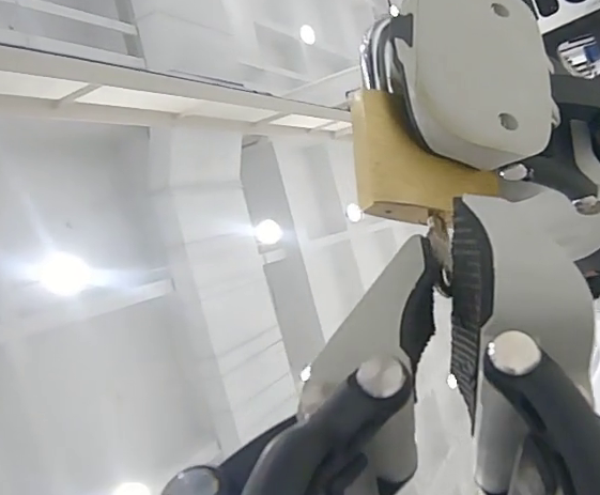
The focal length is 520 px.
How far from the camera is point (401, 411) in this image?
0.08 metres

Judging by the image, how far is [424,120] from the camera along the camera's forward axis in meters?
0.12

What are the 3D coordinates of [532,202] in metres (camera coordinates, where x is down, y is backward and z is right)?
(-0.015, -0.157, 0.077)

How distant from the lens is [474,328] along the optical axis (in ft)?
0.34

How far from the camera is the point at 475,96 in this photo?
0.12 metres

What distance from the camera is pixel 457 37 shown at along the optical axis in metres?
0.12

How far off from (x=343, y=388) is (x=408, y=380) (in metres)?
0.01

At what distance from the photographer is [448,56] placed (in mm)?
121

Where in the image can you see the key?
(434, 238)

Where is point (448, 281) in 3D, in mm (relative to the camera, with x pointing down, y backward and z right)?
(8, -117, 36)

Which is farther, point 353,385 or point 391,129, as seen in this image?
point 391,129

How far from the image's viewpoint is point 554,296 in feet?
0.31

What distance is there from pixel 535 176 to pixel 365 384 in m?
0.10

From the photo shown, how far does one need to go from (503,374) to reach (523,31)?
102 millimetres

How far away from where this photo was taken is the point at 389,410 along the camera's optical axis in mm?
80

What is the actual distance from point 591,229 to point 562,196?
0.03m
